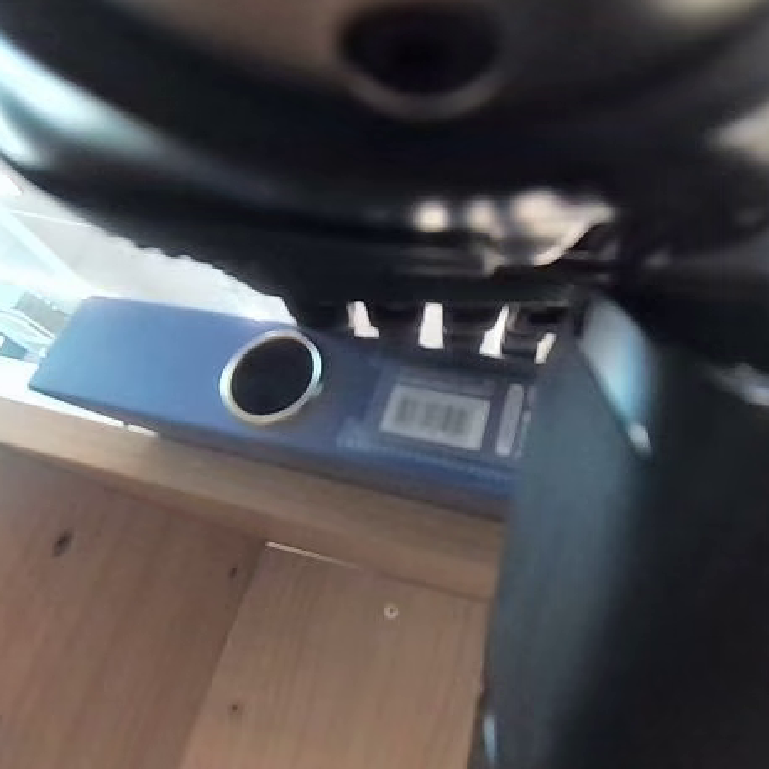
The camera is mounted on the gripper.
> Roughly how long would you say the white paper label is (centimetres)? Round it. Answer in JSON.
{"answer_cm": 2}
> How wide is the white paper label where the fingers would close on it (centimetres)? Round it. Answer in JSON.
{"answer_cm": 1}
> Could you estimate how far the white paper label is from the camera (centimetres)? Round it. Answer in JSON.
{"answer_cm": 10}
